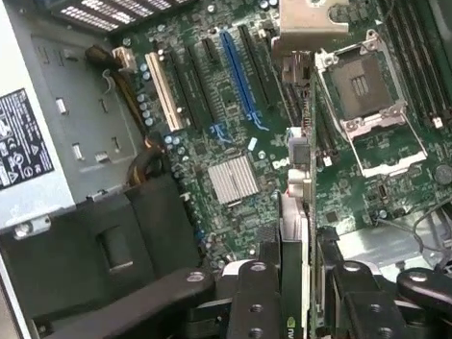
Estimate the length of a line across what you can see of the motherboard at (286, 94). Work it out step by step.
True size ≈ 30.5 cm
Edge pixels: (162, 136), (440, 43)
Size in pixels = sqrt((440 - 162)^2 + (136 - 43)^2) = 293 px
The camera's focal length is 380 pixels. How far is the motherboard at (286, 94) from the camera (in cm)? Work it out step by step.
Depth = focal length * true size / size in pixels = 380 * 30.5 / 293 = 39.6 cm
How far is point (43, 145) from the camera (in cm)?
27.2
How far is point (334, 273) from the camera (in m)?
0.108
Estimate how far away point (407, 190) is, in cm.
39.1
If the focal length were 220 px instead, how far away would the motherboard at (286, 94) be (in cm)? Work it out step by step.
Depth = focal length * true size / size in pixels = 220 * 30.5 / 293 = 22.9 cm
